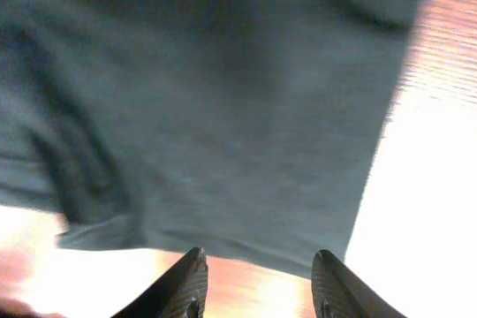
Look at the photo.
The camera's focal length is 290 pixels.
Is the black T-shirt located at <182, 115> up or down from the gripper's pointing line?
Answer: up
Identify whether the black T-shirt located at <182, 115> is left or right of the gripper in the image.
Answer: left
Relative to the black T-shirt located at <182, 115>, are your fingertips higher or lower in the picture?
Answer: lower
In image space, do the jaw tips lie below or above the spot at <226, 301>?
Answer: above
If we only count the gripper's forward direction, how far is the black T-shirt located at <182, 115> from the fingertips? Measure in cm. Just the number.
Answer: 9.4
